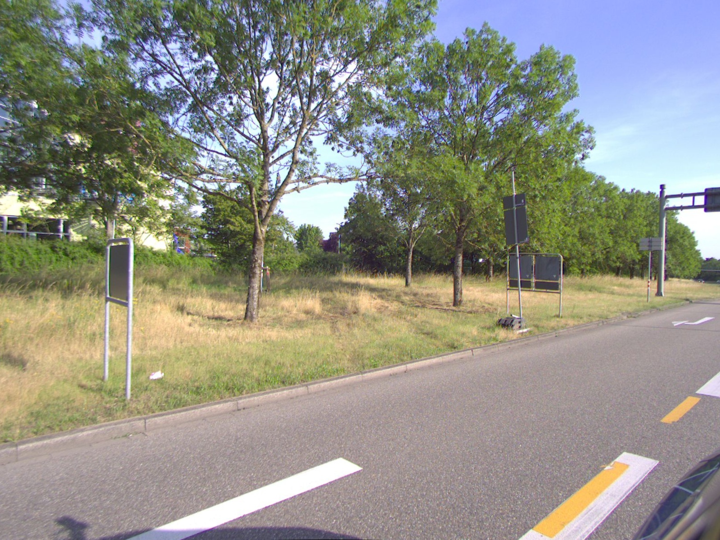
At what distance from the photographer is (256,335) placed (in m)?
9.08

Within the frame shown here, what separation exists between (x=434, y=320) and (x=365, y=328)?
7.54ft

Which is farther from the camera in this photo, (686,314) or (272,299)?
(686,314)

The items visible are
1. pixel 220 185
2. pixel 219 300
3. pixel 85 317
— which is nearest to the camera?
pixel 85 317

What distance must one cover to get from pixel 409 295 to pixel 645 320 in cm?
874

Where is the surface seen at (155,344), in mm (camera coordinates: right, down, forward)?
(-3606, 1251, 7644)

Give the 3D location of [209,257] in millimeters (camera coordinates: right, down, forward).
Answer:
(-10423, -825, 30184)

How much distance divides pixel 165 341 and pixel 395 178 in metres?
7.26

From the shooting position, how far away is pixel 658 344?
9936 mm

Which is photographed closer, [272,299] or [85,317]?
[85,317]

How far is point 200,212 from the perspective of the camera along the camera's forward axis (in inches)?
1218

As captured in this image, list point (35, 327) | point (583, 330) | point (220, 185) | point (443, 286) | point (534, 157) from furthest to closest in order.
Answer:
1. point (443, 286)
2. point (534, 157)
3. point (583, 330)
4. point (220, 185)
5. point (35, 327)

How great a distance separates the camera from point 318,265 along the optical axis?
3551 cm

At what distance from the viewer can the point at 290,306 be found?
45.3ft

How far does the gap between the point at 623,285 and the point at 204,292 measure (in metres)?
34.1

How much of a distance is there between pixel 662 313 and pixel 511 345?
12053mm

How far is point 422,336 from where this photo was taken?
967 centimetres

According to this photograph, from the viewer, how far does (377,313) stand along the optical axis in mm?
13618

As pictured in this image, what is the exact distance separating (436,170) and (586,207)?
31037 millimetres

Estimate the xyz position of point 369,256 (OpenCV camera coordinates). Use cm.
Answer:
(78, -118, 4036)

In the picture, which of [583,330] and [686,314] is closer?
[583,330]

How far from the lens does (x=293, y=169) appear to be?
11.9 meters

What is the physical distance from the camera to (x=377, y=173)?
36.5 ft
